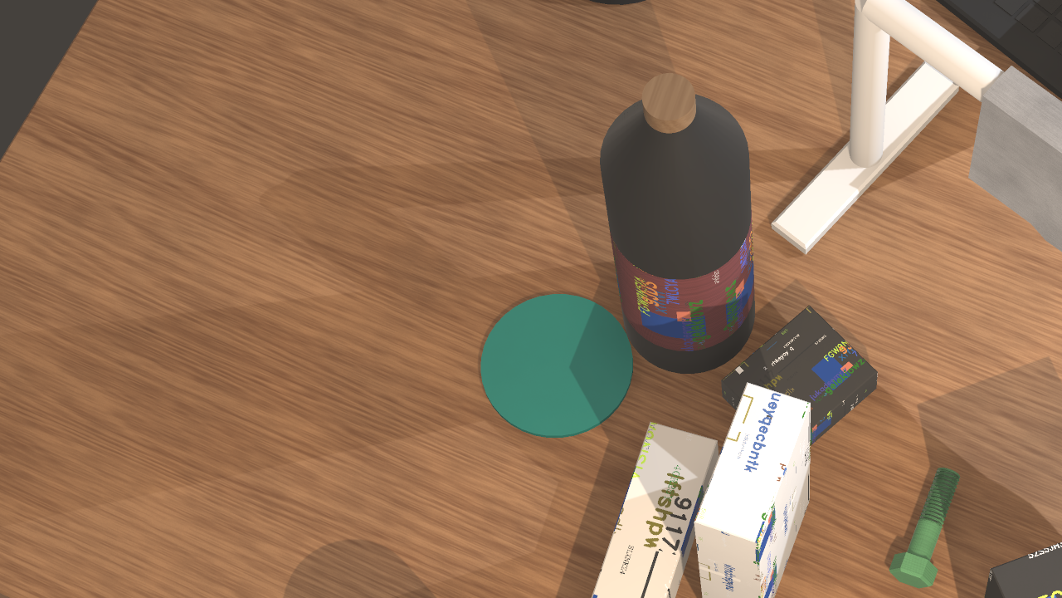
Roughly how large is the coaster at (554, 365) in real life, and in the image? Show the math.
Physical span: about 10.0 cm
Endpoints: (481, 365), (632, 365)
Span in the image = 632 - 481 = 151 px
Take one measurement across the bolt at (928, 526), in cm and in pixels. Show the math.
Physical span: about 8.0 cm
Endpoints: (908, 584), (950, 469)
Span in the image = sqrt((950 - 908)^2 + (584 - 469)^2) = 122 px
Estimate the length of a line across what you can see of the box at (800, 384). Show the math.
Physical span: about 6.9 cm
Endpoints: (764, 343), (834, 423)
Span in the image = sqrt((834 - 764)^2 + (423 - 343)^2) = 106 px
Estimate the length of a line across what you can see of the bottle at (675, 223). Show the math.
Physical span: about 8.6 cm
Endpoints: (609, 226), (751, 220)
Span in the image = sqrt((751 - 609)^2 + (226 - 220)^2) = 142 px
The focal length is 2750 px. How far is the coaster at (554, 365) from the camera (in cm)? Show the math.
Depth = focal length * physical span / span in the image = 2750 * 10.0 / 151 = 182.1 cm
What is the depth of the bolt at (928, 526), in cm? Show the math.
Depth = focal length * physical span / span in the image = 2750 * 8.0 / 122 = 180.3 cm
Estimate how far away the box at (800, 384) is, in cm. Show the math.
Depth = focal length * physical span / span in the image = 2750 * 6.9 / 106 = 179.0 cm
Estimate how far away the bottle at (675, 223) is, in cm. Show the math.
Depth = focal length * physical span / span in the image = 2750 * 8.6 / 142 = 166.5 cm
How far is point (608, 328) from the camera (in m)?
1.82
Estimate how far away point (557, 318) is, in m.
1.83
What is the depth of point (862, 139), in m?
1.81
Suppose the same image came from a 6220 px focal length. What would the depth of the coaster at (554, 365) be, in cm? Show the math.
Depth = focal length * physical span / span in the image = 6220 * 10.0 / 151 = 411.9 cm
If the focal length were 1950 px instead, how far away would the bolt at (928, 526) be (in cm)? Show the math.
Depth = focal length * physical span / span in the image = 1950 * 8.0 / 122 = 127.9 cm
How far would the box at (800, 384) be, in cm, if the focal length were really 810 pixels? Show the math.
Depth = focal length * physical span / span in the image = 810 * 6.9 / 106 = 52.7 cm
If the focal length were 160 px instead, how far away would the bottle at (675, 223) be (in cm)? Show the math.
Depth = focal length * physical span / span in the image = 160 * 8.6 / 142 = 9.7 cm
